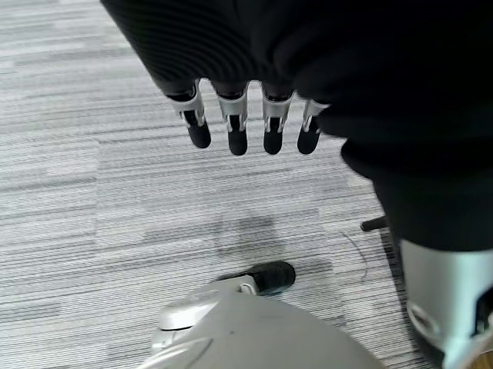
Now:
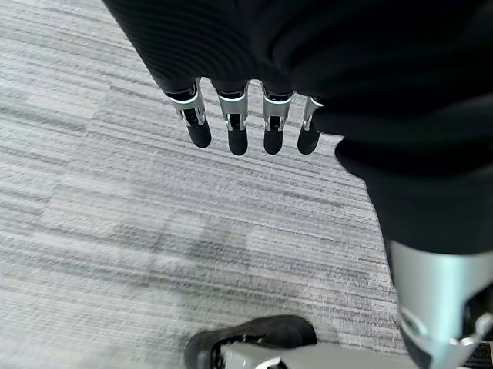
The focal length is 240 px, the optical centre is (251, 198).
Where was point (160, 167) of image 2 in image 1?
[156, 186]
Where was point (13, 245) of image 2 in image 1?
[86, 266]
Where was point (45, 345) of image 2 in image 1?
[131, 313]
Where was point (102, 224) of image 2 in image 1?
[134, 235]
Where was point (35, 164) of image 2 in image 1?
[75, 214]
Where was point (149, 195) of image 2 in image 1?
[156, 208]
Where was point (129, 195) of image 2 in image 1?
[143, 212]
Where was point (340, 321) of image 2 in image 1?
[304, 243]
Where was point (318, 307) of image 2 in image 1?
[288, 239]
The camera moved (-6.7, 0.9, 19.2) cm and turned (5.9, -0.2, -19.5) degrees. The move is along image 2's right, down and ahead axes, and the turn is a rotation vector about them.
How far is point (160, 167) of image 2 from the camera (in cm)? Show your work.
Match in image 1: (156, 186)
Lens distortion: small
With the camera's turn undone = (156, 186) rotated by (-5.9, 0.2, 19.5) degrees = (163, 180)
Parallax in y = 180 - 167 = 13 px
Pixels from centre = 180 - 198 = -18 px
Depth = (focal length · move down - pixels from centre · move ahead) / parallax = (240 · 0.9 - (-18) · 19.2) / 13 = (216 - (-345.6)) / 13 = 561.6 / 13 = 43.2 cm
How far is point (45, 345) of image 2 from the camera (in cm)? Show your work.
Match in image 1: (131, 313)
Lens distortion: small
With the camera's turn undone = (131, 313) rotated by (-5.9, 0.2, 19.5) degrees = (89, 294)
Parallax in y = 294 - 345 = -51 px
Pixels from centre = 294 - 198 = 96 px
Depth = (focal length · move down - pixels from centre · move ahead) / parallax = (240 · 0.9 - 96 · 19.2) / (-51) = (216 - 1843.2) / (-51) = -1627.2 / (-51) = 31.9 cm
